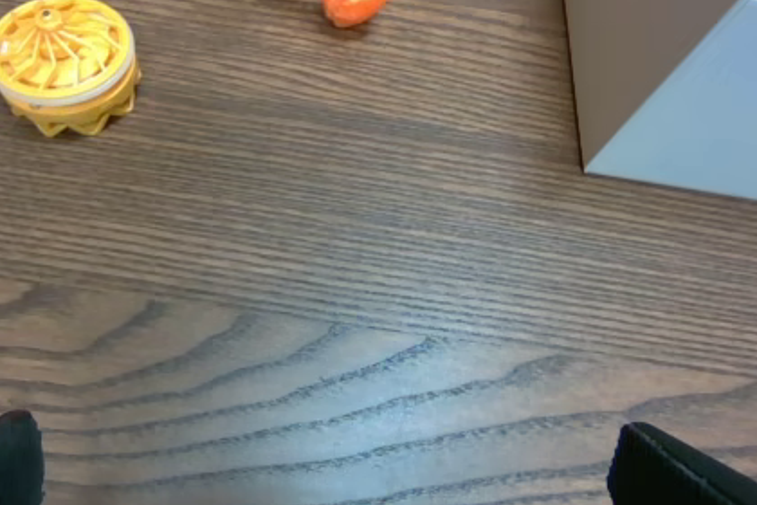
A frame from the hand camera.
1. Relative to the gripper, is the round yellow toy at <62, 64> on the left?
yep
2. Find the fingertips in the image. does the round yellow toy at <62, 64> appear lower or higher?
higher
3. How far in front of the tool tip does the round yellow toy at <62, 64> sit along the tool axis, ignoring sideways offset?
~137 millimeters
